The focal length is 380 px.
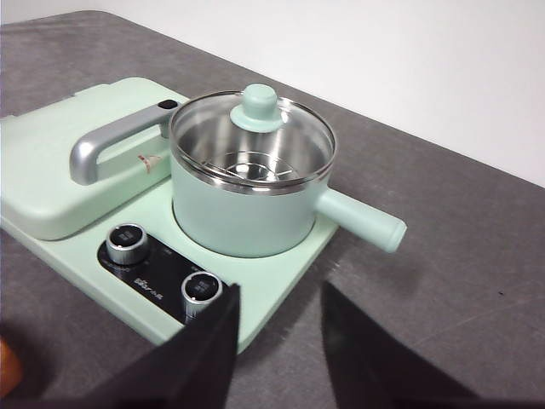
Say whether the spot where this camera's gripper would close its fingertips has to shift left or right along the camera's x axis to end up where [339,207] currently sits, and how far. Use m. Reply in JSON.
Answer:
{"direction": "right", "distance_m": 0.053}

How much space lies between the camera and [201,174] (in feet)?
1.04

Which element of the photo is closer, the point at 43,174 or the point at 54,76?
the point at 43,174

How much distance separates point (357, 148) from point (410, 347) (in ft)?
1.17

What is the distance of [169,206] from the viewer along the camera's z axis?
39.9 centimetres

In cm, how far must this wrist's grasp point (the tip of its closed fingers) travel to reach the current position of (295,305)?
28.6

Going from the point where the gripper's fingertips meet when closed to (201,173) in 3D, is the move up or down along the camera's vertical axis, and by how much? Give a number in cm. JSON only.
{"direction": "up", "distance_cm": 5.4}

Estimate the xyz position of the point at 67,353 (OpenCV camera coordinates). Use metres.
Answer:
(-0.180, 0.128, 0.328)

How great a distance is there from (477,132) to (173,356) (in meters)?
0.71

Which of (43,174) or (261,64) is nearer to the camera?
(43,174)

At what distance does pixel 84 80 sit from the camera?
68.0cm

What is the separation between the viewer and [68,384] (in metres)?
0.31

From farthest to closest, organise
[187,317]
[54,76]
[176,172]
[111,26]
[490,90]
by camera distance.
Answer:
[111,26] → [54,76] → [490,90] → [176,172] → [187,317]

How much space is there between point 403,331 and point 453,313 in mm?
69

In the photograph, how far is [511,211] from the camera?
0.58 meters

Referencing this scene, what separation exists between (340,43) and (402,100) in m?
0.16

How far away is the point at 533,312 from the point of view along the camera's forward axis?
1.444 ft

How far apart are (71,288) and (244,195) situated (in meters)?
0.20

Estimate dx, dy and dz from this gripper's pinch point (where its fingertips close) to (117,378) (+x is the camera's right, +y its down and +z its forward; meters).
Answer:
(-0.031, 0.003, -0.051)

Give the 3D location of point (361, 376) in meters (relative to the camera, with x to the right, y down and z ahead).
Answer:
(0.017, 0.036, 0.080)

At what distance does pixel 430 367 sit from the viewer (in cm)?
7.6

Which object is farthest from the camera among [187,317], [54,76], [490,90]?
[54,76]

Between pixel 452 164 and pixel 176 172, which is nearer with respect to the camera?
pixel 176 172

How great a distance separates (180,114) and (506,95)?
53.6cm

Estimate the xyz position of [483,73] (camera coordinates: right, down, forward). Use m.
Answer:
(0.331, -0.210, 0.627)

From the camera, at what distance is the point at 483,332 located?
40.9cm

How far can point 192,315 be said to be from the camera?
1.003ft
